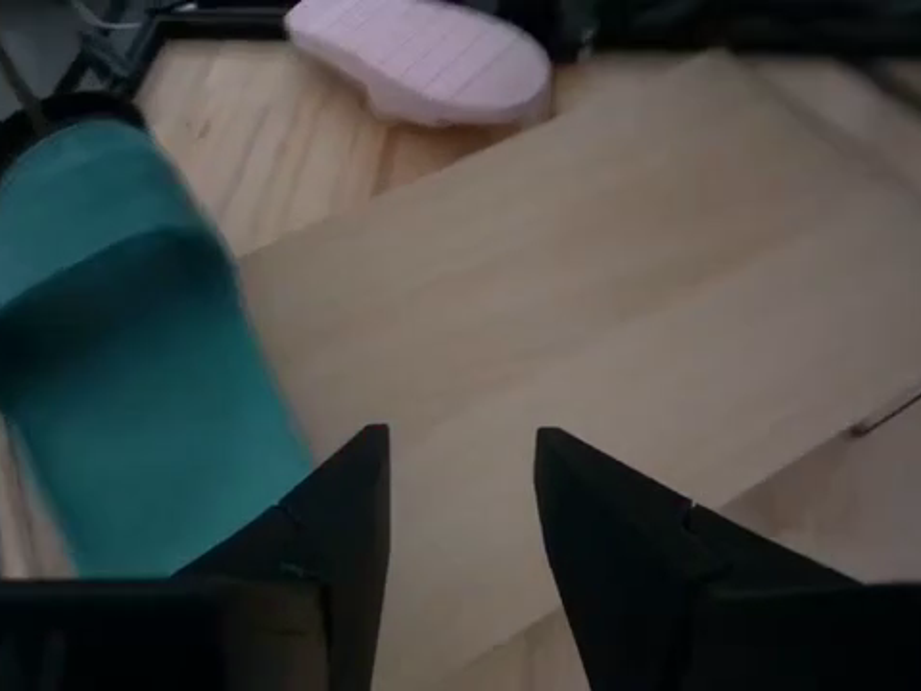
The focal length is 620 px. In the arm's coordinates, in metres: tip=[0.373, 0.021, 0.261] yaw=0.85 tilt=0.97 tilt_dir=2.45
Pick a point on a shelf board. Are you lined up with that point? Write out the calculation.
Shelf board: pixel (653, 288)
Going straight down, the gripper lands at: (454, 616)
Error right in the picture ≈ 0.092 m
Error up in the picture ≈ 0.129 m
Picture right, in the arm's axes = (cos(yaw), sin(yaw)) = (cos(0.85), sin(0.85)) = (0.660, 0.751)
Picture up, in the arm's axes = (-sin(yaw), cos(yaw)) = (-0.751, 0.660)
Move = error right × picture right + error up × picture up = 0.092 × (0.660, 0.751) + 0.129 × (-0.751, 0.660) = (-0.036, 0.154) m
Goal = tip + move = (0.373, 0.021) + (-0.036, 0.154) = (0.337, 0.175) m
Distance to move = √((-0.036)² + 0.154²) = 0.158 m
Lined up (within 0.02 m)? 0.158 ≥ 0.02, so no
